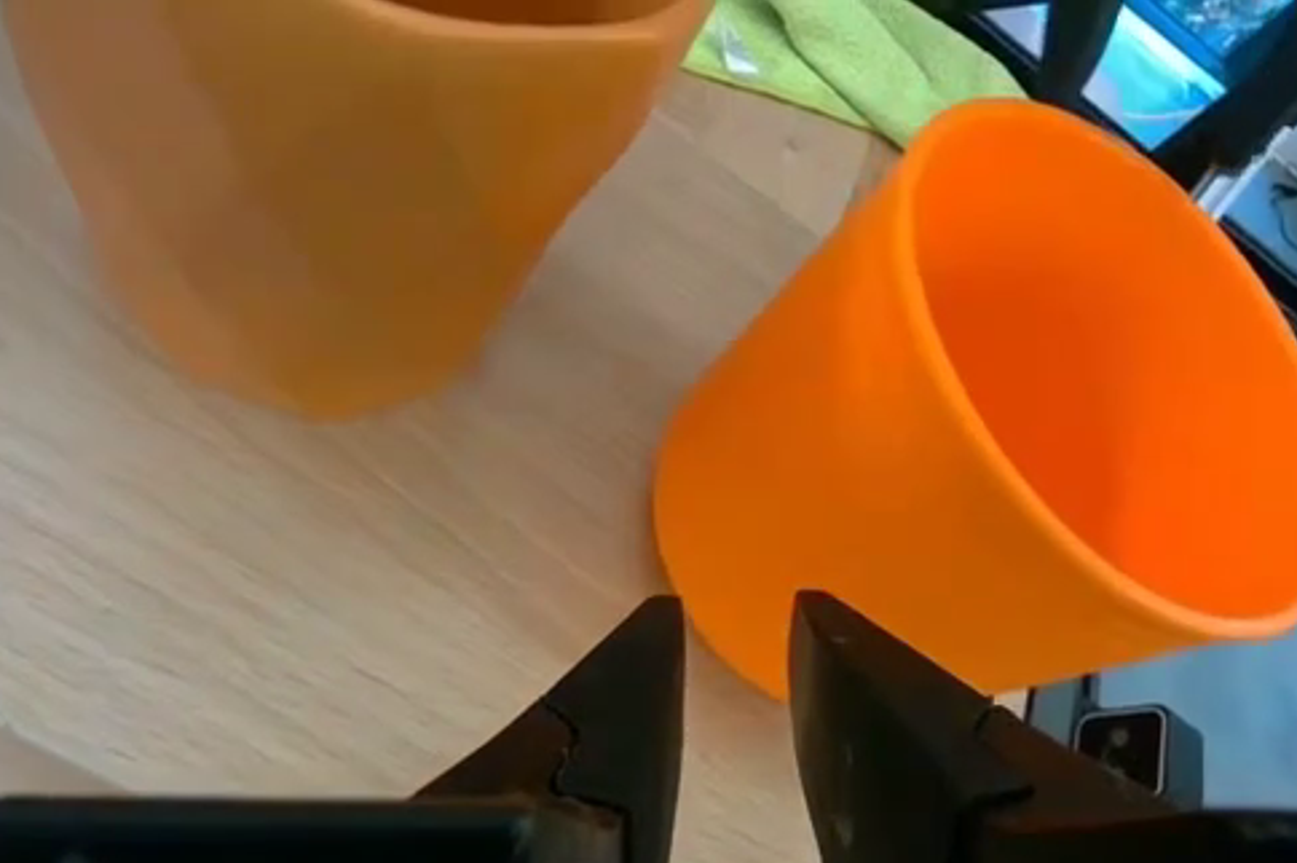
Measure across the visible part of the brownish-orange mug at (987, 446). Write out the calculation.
Real span ≈ 8.4 cm
Edges: (923, 133), (1036, 681)
Apparent span = sqrt((1036 - 923)^2 + (681 - 133)^2) = 560 px
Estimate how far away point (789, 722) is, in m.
0.183
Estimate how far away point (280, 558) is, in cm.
15.2
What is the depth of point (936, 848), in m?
0.064
